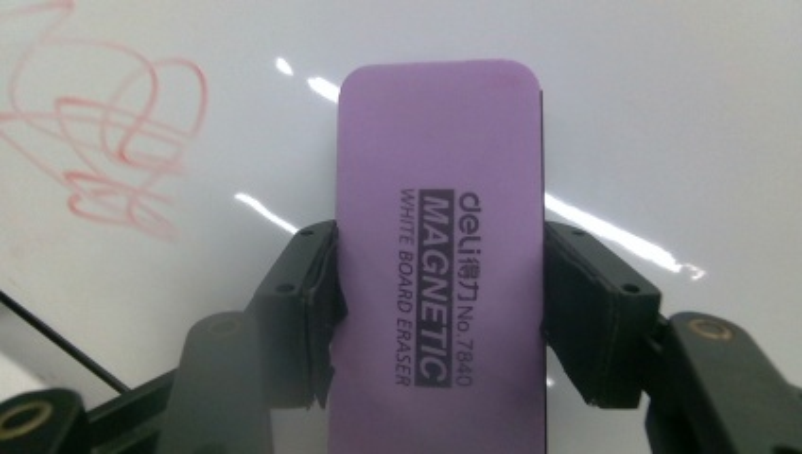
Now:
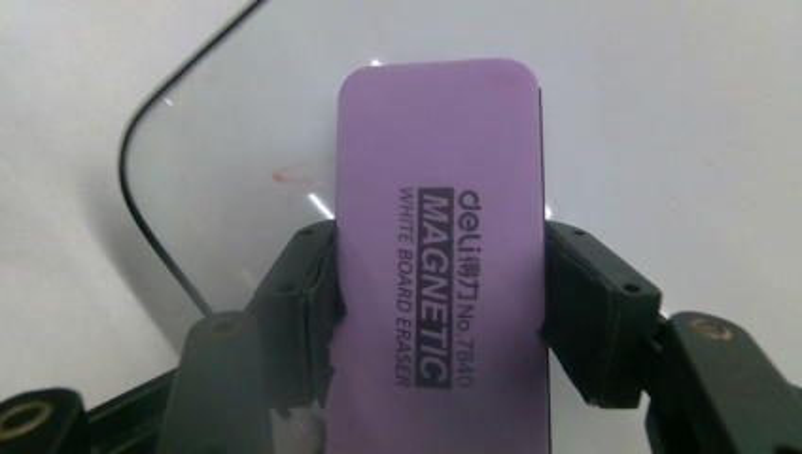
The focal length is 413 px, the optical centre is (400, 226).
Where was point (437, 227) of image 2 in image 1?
moved
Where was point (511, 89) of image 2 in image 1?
moved
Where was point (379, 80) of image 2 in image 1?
moved
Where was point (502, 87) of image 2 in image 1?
moved
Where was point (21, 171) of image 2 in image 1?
out of view
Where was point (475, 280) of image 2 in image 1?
moved
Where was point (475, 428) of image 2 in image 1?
moved
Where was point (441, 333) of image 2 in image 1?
moved
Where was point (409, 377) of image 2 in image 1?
moved
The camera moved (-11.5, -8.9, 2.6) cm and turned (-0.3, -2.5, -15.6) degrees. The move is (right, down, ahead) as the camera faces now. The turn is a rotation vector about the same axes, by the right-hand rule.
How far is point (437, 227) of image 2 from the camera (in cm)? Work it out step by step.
Match in image 1: it moved, so can't triangulate
Estimated depth ≈ 8.5 cm
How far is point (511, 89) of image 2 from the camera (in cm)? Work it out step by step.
Match in image 1: it moved, so can't triangulate
Estimated depth ≈ 8.8 cm
